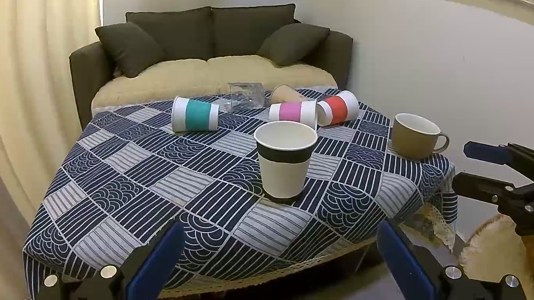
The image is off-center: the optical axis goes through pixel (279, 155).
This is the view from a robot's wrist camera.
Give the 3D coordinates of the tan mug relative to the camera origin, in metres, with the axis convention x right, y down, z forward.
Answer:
(0.248, -0.035, 0.398)
